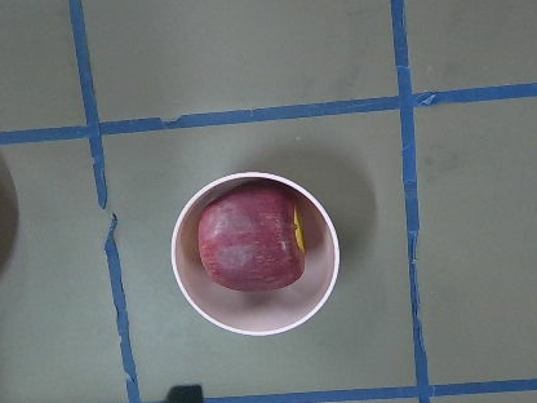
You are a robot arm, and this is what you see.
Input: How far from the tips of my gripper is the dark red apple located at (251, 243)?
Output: 25.1 centimetres.
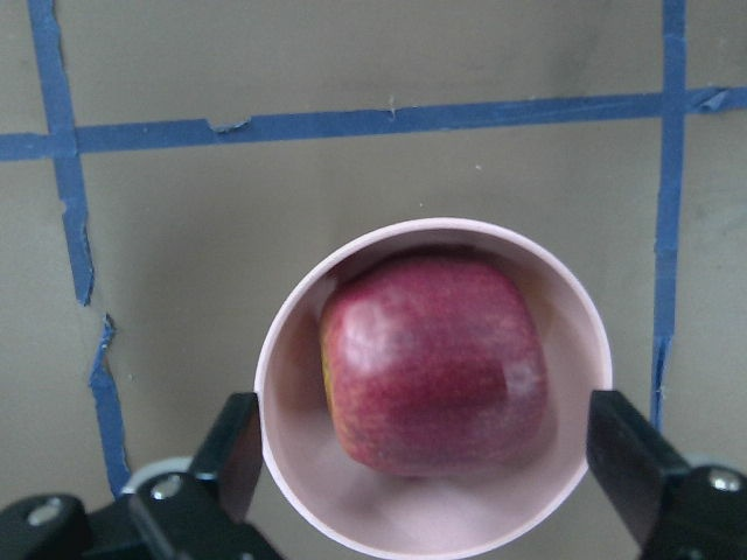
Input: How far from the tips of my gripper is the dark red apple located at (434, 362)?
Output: 1.4 centimetres.
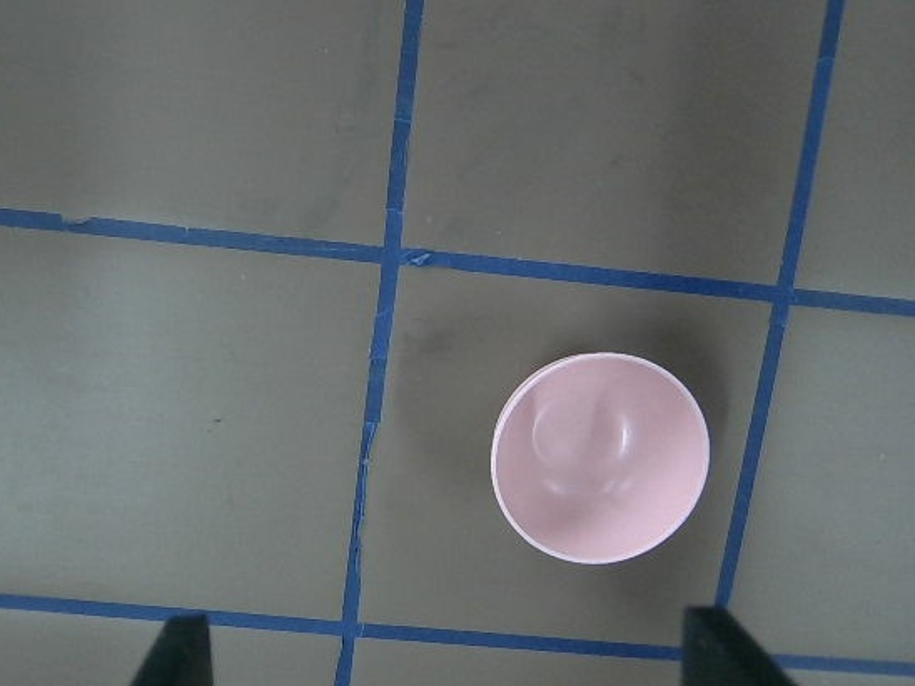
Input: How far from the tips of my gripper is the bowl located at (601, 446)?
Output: 33.7 centimetres.
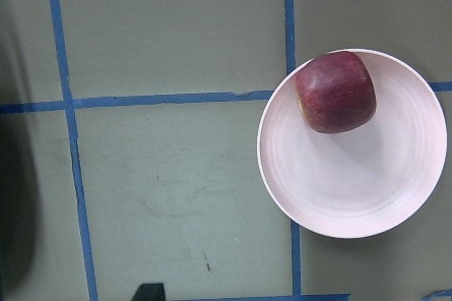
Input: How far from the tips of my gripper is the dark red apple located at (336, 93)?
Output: 29.8 centimetres.
